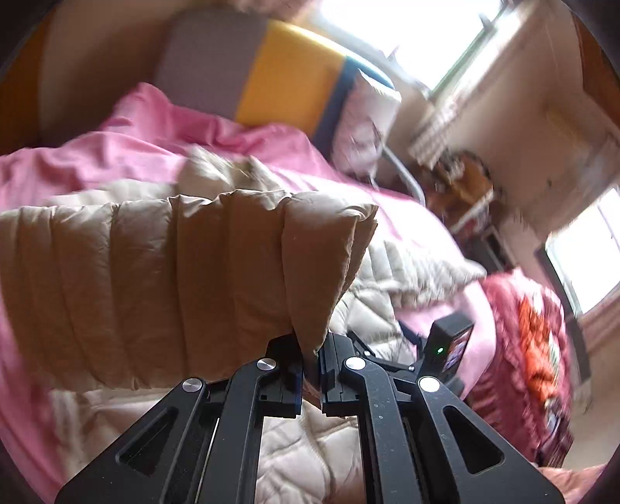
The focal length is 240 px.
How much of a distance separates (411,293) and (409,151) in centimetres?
168.2

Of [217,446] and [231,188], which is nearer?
[217,446]

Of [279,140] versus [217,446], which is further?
[279,140]

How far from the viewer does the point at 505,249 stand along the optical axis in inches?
91.21

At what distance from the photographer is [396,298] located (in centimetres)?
39.1

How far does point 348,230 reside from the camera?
8.1 centimetres

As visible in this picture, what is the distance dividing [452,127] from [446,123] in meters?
0.094

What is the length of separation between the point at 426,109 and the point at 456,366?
198.3 cm

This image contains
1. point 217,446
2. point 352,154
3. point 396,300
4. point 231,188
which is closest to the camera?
point 217,446

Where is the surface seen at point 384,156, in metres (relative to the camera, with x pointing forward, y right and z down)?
(1.166, 0.393, -0.556)

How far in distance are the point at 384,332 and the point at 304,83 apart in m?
0.989

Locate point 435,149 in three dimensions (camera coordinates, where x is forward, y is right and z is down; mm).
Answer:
(1573, 974, -872)

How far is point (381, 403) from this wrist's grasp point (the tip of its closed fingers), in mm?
77

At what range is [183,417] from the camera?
49 mm

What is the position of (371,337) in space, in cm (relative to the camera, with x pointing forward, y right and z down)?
(30.8, 8.1, 10.5)

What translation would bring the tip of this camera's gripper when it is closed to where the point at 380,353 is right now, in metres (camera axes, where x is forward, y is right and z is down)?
(0.167, 0.093, 0.090)

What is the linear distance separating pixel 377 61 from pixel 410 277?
144.5 centimetres

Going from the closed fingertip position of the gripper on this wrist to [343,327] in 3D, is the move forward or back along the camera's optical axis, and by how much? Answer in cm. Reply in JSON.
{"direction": "forward", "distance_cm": 17.0}

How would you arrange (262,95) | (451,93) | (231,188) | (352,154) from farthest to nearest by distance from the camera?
(451,93) > (352,154) > (262,95) > (231,188)

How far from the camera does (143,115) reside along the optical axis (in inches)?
20.67

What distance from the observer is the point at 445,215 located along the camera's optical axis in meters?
2.187

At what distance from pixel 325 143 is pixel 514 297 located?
50.39 inches

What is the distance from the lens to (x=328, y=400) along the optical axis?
6.5cm

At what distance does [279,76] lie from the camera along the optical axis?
2.481 feet

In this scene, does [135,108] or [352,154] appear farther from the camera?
[352,154]

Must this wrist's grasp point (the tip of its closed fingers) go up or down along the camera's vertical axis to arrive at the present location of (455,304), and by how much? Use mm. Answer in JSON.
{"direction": "down", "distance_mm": 86}

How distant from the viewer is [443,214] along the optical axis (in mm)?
2169
